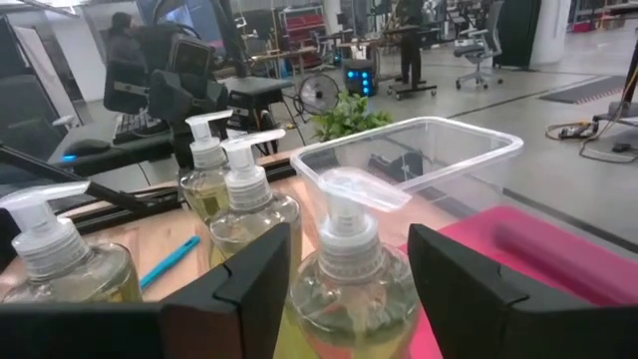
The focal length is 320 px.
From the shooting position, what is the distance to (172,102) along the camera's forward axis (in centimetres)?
38.8

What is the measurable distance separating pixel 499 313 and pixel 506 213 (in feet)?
1.33

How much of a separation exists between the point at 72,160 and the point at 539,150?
2.98 metres

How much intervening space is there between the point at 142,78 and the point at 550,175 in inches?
100.96

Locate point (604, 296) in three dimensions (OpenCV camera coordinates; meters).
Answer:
(0.268, 0.110, 0.301)

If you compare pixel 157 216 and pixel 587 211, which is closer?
pixel 157 216

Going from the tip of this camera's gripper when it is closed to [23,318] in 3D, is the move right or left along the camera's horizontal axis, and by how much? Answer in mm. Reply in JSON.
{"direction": "left", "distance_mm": 43}

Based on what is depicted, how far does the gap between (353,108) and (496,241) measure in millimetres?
393

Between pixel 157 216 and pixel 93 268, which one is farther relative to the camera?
pixel 157 216

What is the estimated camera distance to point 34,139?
231.3cm

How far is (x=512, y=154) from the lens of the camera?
14.64 inches

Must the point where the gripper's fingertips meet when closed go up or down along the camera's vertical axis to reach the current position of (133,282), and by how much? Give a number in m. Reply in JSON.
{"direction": "down", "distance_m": 0.044}

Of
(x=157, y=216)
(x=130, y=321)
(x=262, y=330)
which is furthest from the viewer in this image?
(x=157, y=216)

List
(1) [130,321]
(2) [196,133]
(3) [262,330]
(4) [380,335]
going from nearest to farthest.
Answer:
(1) [130,321], (3) [262,330], (4) [380,335], (2) [196,133]

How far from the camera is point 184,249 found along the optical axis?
521 millimetres

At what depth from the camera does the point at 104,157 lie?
87.4 cm

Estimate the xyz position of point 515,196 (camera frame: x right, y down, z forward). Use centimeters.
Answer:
(124.2, 10.7, 202.3)

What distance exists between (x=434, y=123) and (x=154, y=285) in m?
0.48

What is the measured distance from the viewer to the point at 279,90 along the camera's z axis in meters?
1.10

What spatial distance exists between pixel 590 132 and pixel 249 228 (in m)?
3.45

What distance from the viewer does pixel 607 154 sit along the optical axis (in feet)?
7.75

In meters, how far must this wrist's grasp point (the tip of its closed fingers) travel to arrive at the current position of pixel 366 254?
0.04

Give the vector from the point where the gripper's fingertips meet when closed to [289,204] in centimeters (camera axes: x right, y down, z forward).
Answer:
(-2.9, -0.3, 9.8)

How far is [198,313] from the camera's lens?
44mm

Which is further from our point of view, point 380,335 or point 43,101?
point 43,101

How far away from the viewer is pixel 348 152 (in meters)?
0.48

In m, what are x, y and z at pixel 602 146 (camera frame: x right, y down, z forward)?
(2.204, -0.263, 2.484)
